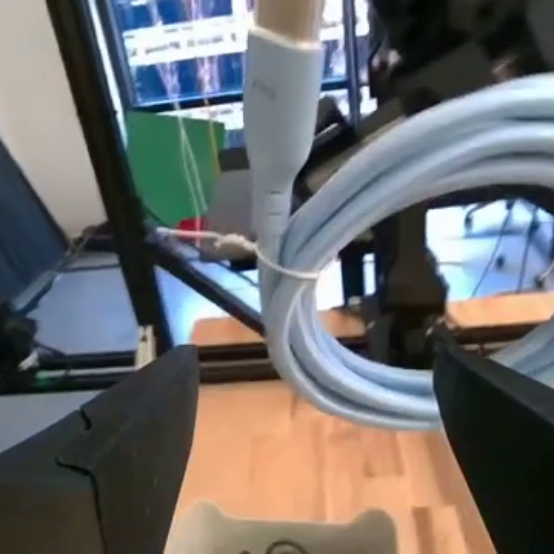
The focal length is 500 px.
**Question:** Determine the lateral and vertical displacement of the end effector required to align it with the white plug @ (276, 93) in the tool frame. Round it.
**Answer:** 1cm left and 6cm up

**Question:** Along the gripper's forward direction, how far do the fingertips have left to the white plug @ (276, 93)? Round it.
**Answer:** 2cm

